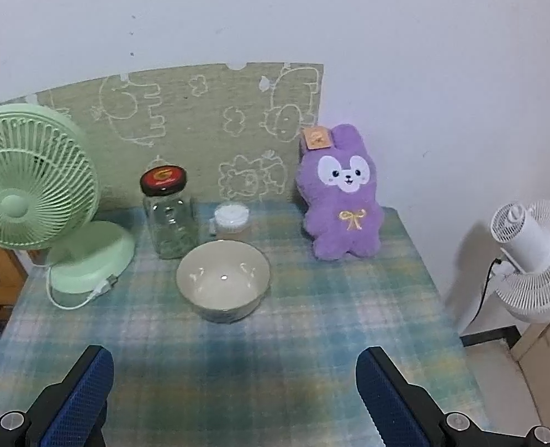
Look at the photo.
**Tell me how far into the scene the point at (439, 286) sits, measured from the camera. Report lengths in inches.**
36

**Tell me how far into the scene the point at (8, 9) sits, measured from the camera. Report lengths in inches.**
14

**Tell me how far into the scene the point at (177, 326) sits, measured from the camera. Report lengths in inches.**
17

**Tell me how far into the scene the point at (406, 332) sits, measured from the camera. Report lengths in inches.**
18

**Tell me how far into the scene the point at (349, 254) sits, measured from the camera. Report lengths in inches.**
22

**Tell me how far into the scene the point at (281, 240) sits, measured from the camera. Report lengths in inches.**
23

